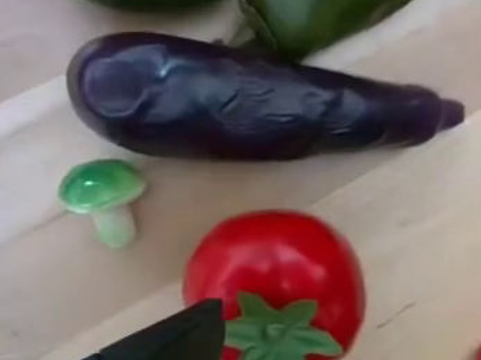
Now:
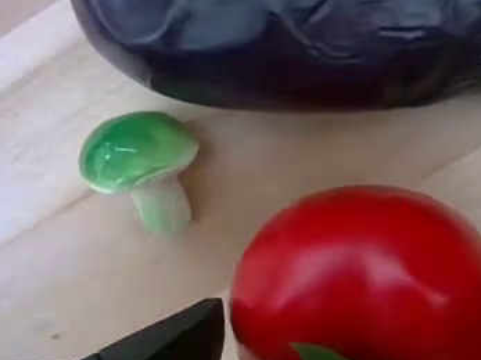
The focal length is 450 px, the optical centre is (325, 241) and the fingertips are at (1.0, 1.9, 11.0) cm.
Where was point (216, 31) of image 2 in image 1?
[167, 112]
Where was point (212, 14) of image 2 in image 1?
[165, 102]
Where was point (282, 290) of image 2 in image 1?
[221, 272]
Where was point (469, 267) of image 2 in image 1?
[340, 257]
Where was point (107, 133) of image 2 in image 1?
[81, 172]
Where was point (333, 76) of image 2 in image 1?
[239, 141]
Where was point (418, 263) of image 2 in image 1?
[310, 253]
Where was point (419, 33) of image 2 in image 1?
[289, 118]
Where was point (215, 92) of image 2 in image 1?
[162, 148]
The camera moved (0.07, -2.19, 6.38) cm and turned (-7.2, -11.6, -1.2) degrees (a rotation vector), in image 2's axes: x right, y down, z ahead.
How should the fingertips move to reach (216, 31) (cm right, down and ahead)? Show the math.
Match in image 1: (167, 112)
Lens distortion: small
With the camera's turn undone = (167, 112) rotated by (7.2, 11.6, 1.2) degrees = (262, 54)
Shift in x = 262 − 216 = 46 px
Pixels from centre = 262 − 325 = -63 px
Depth = (focal length × move right − pixels from centre × move ahead) ÷ shift = (450 × 0.07 − (-63) × 6.38) ÷ 46 = (31.5 − (-401.94)) ÷ 46 = 433.44 ÷ 46 = 9.4 cm
Right of the camera = (x − centre x) × depth ÷ focal length = (216 − 325) × 9.4 ÷ 450 = -2.3 cm
Down from the camera = (y − centre y) × depth ÷ focal length = (31 − 241) × 9.4 ÷ 450 = -4.4 cm
From the fingertips = (right, down, depth) − fingertips = (-2.3, -4.4, 9.4) − (1.0, 1.9, 11.0) = (-3.3, -6.3, -1.6) cm
If I closed now, would that point be between the fingertips? no
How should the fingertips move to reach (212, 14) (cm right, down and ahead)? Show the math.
Match in image 1: (165, 102)
Lens distortion: small
With the camera's turn undone = (165, 102) rotated by (7.2, 11.6, 1.2) degrees = (260, 43)
Shift in x = 260 − 212 = 48 px
Pixels from centre = 260 − 325 = -65 px
Depth = (focal length × move right − pixels from centre × move ahead) ÷ shift = (450 × 0.07 − (-65) × 6.38) ÷ 48 = (31.5 − (-414.7)) ÷ 48 = 446.2 ÷ 48 = 9.3 cm
Right of the camera = (x − centre x) × depth ÷ focal length = (212 − 325) × 9.3 ÷ 450 = -2.3 cm
Down from the camera = (y − centre y) × depth ÷ focal length = (14 − 241) × 9.3 ÷ 450 = -4.7 cm
From the fingertips = (right, down, depth) − fingertips = (-2.3, -4.7, 9.3) − (1.0, 1.9, 11.0) = (-3.3, -6.6, -1.7) cm
If I closed now, would that point be between the fingertips? no
